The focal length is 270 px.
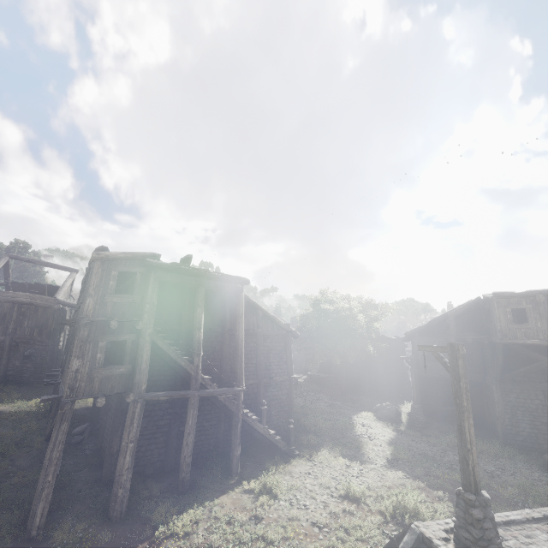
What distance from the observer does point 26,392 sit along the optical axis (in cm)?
1791

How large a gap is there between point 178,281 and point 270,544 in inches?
395

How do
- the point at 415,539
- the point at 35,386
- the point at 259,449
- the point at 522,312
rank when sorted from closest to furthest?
the point at 415,539 → the point at 259,449 → the point at 35,386 → the point at 522,312

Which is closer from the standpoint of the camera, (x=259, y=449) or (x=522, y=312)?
(x=259, y=449)

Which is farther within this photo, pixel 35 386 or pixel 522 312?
pixel 522 312

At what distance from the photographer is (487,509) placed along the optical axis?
6535 millimetres

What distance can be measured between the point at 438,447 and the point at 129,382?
18166 mm

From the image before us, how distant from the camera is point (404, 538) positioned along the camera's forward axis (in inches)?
281

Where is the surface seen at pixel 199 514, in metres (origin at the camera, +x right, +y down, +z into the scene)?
(-2.68, 8.59, 9.80)

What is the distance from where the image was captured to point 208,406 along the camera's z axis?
1459 cm

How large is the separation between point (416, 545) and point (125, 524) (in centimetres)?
930

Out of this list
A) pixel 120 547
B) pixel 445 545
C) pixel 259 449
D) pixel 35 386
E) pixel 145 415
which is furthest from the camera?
pixel 35 386

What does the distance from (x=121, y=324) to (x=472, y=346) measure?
80.0 ft

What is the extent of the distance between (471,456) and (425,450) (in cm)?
1189

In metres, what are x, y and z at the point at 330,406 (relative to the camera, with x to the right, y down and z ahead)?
(4.94, 11.47, 23.75)

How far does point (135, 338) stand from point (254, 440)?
946cm

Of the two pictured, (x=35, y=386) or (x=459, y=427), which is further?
(x=35, y=386)

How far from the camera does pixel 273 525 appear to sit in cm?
945

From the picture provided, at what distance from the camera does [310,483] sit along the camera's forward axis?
1226cm

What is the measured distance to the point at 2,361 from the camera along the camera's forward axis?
730 inches

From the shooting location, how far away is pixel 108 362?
627 inches

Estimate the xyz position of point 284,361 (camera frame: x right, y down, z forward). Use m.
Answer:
(0.71, 5.83, 18.19)

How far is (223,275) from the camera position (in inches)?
537
